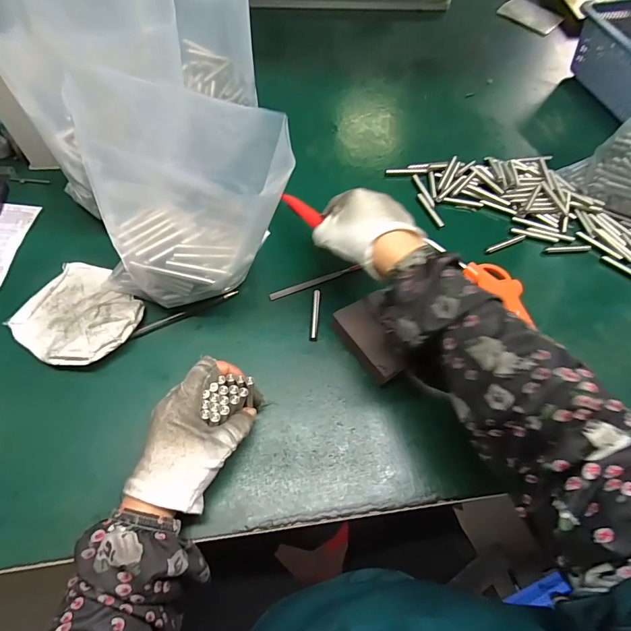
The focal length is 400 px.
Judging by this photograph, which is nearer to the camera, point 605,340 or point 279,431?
point 279,431

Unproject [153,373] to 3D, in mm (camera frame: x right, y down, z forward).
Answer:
(-155, 55, 378)

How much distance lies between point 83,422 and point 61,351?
0.222ft

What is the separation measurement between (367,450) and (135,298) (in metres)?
0.276

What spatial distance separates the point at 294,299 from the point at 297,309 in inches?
0.51

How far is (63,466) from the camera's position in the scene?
33.7 centimetres

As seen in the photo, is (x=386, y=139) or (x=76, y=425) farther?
(x=386, y=139)

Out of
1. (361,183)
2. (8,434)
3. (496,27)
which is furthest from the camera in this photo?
(496,27)

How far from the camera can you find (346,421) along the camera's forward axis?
0.366 meters

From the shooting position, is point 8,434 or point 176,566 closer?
point 176,566

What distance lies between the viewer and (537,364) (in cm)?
25.2

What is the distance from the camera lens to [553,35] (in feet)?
2.586

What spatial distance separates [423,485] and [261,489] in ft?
0.459

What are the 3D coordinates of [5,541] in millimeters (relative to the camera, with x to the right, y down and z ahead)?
(-238, 174, 303)

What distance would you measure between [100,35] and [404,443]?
44.9cm

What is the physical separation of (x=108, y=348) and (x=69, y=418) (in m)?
0.069

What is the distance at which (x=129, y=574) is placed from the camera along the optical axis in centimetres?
24.9

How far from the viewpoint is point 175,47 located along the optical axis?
35.0 cm

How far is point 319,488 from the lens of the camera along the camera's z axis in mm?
335

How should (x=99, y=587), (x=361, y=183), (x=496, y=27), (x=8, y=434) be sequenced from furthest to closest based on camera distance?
(x=496, y=27), (x=361, y=183), (x=8, y=434), (x=99, y=587)

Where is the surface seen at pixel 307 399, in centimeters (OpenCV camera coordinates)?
(-0.7, 8.0, 37.5)

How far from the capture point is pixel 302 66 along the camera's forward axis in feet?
2.285

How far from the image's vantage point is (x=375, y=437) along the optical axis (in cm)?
36.0
